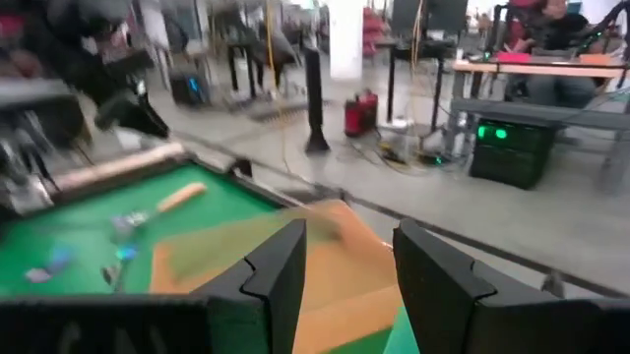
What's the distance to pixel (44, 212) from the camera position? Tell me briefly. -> The distance from the camera to pixel (44, 212) is 24.0 in.
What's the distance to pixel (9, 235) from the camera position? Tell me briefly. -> The distance from the camera to pixel (9, 235) is 21.6 in.
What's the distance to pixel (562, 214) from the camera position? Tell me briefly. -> The distance from the camera to pixel (562, 214) is 80.5 in.
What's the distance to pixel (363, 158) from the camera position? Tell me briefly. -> The distance from the camera to pixel (363, 158) is 117.7 in.
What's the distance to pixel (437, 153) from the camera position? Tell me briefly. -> The distance from the camera to pixel (437, 153) is 117.4 in.
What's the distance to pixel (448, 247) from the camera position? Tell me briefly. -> The distance from the camera to pixel (448, 247) is 3.2 in.
